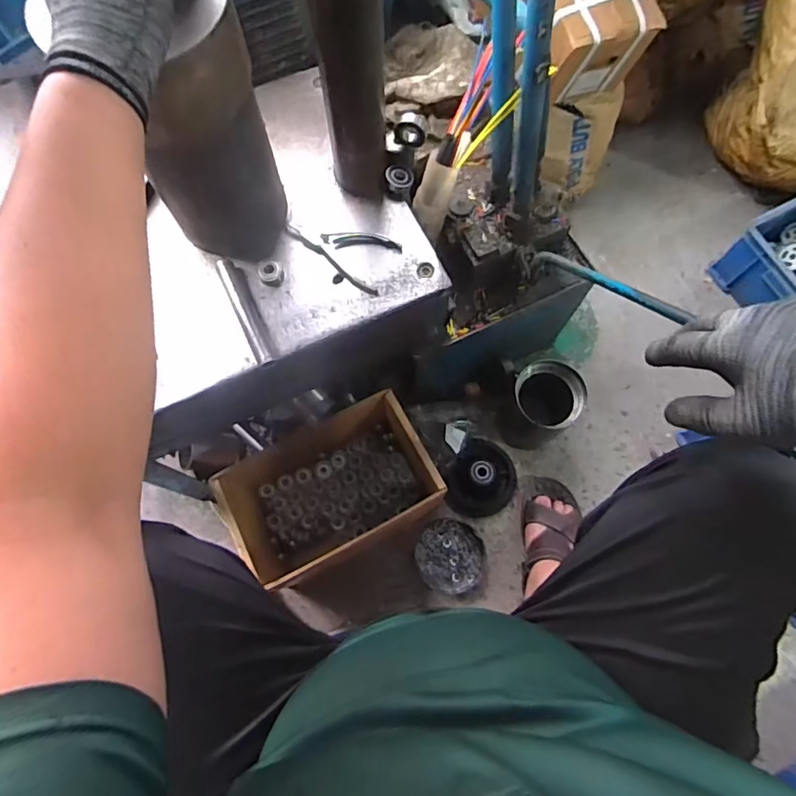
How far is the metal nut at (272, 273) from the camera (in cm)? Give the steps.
Edges: (257, 273), (284, 273)
Physical size ~ 3.1 cm
Size in pixels = 284 - 257 = 27 px
Focal length ~ 510 px
Distance from the camera = focal length * physical size / size in pixels = 510 * 3.1 / 27 = 58.6 cm
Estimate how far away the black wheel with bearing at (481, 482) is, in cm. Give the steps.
Edges: (481, 437), (481, 518)
Physical size ~ 14.7 cm
Size in pixels = 518 - 437 = 81 px
Distance from the camera = focal length * physical size / size in pixels = 510 * 14.7 / 81 = 92.6 cm
